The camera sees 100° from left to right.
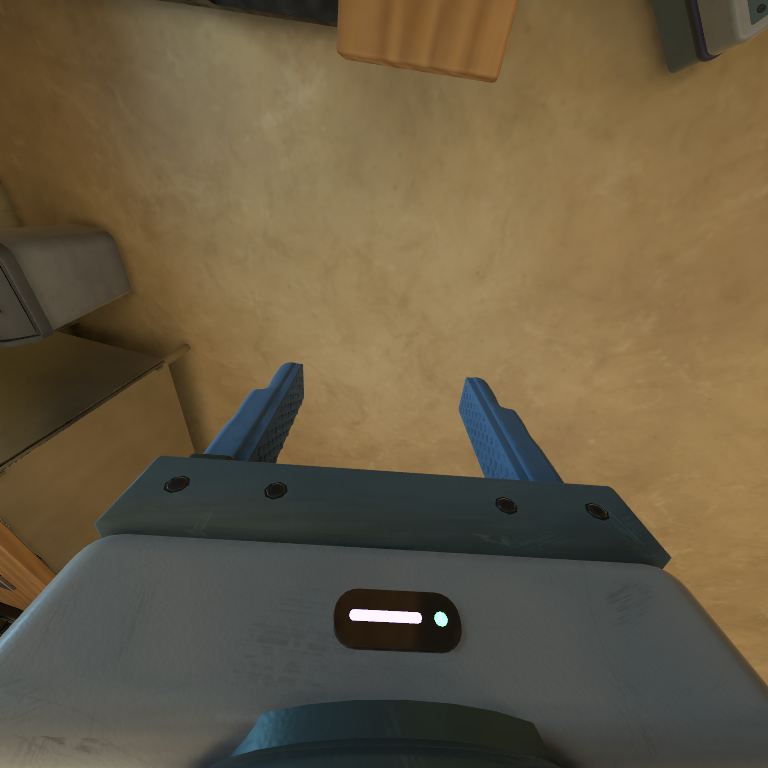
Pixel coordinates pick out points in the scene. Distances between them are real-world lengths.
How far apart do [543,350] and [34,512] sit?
174.8 cm

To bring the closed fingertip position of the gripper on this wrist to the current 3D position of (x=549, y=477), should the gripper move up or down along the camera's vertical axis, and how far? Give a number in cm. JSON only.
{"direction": "down", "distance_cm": 2.7}

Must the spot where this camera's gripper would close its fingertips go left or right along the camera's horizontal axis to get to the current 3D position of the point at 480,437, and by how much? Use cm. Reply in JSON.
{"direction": "right", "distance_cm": 4.0}

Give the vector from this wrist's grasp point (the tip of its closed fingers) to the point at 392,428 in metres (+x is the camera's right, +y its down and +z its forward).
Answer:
(0.041, 0.211, 1.361)

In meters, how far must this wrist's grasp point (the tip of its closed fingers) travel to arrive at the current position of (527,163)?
1.008

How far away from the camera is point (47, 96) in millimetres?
1033

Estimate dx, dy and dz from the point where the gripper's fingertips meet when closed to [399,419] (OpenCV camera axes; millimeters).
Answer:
(72, 164, 1320)

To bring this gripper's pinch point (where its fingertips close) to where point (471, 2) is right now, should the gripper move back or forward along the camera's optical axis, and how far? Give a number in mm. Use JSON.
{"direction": "forward", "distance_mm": 266}

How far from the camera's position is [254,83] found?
0.899 m

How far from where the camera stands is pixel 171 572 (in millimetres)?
51

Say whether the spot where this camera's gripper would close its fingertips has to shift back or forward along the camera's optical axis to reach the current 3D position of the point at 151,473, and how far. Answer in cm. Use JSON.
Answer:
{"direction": "back", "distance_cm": 9.4}

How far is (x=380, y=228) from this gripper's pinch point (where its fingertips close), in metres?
1.014

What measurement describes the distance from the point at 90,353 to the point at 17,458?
55.9 centimetres

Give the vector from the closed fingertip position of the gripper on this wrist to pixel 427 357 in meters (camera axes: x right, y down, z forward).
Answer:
(0.174, -0.107, 1.106)

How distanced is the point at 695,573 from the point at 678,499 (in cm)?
61.1

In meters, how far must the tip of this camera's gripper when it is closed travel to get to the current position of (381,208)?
1.010

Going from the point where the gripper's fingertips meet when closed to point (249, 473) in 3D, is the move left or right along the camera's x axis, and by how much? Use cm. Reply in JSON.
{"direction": "left", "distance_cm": 3.0}

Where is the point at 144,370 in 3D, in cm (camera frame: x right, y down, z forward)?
(-96.9, -5.5, 128.8)

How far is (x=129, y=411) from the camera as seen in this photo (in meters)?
1.236

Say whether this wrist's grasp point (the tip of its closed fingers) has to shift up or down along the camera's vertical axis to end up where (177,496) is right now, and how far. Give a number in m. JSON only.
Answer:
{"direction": "down", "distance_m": 0.021}
